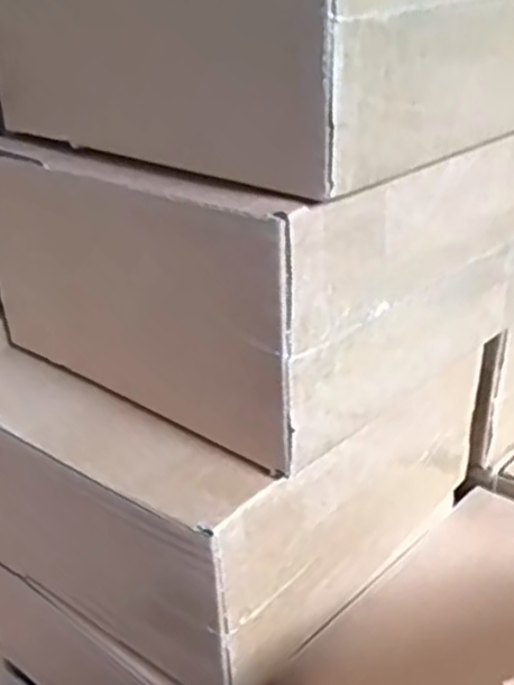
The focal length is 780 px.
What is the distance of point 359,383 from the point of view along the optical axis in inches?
15.00

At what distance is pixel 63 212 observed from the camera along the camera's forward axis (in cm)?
41.1

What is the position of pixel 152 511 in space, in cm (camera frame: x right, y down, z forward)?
(-4.8, 7.8, 35.3)

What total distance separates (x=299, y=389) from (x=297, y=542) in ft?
0.303

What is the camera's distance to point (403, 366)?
0.408 metres

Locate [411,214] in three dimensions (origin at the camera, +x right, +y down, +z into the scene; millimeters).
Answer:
(72, -59, 370)

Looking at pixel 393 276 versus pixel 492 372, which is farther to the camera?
pixel 492 372

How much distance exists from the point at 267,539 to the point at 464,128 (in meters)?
0.210

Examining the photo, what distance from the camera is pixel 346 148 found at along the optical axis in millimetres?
302

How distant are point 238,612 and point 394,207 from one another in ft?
0.665

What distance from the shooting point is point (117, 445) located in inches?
16.17

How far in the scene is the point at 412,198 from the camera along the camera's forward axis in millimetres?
368

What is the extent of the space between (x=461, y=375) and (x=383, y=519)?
10.2cm

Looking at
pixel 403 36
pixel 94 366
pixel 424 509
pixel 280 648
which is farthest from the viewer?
pixel 424 509

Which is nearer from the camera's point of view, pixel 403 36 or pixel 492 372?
pixel 403 36

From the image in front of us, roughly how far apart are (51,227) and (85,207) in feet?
0.124

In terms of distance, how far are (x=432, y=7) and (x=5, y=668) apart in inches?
21.16

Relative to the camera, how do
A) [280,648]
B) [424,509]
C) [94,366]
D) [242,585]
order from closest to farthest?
1. [242,585]
2. [280,648]
3. [94,366]
4. [424,509]

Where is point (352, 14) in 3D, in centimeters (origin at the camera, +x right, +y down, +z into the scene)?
(3.4, -11.5, 28.4)

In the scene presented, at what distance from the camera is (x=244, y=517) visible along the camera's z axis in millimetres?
351

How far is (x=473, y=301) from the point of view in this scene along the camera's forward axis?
0.442 m

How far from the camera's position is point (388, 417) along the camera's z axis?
0.417 metres
